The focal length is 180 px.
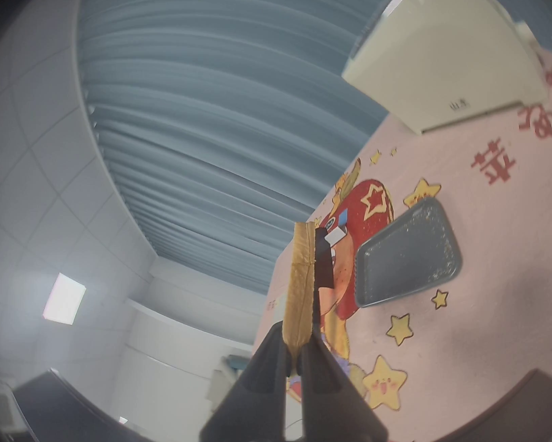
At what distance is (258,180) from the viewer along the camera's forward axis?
1239 millimetres

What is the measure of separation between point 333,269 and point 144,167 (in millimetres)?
1884

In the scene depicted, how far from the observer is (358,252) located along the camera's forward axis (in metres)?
0.271

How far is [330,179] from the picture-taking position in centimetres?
111.7

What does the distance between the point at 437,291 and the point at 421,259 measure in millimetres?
42

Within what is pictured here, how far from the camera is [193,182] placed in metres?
1.460

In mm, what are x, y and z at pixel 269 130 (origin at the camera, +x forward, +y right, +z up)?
(982, -48, 531)

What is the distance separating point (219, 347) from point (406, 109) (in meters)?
4.280

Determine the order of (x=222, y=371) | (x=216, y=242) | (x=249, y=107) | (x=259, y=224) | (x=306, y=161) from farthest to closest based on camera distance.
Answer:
(x=222, y=371) > (x=216, y=242) > (x=259, y=224) > (x=306, y=161) > (x=249, y=107)

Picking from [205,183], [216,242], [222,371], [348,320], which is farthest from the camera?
[222,371]

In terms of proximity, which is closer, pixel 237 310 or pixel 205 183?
pixel 205 183

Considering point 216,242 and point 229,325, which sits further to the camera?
point 229,325

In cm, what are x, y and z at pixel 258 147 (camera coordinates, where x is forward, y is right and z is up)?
(108.7, -11.8, 46.8)

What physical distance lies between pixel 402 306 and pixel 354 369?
11.3cm

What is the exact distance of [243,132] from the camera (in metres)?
1.041

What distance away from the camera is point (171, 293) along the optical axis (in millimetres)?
3415

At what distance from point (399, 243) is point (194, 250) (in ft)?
9.861

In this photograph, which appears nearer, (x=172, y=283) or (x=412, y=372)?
(x=412, y=372)

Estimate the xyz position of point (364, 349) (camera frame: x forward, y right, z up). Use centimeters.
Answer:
(18.0, 11.5, -17.1)

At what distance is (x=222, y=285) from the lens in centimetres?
371.8

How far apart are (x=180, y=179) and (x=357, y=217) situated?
1565 millimetres

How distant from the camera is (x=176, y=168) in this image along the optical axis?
1.377 metres

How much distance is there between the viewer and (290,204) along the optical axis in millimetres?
1363
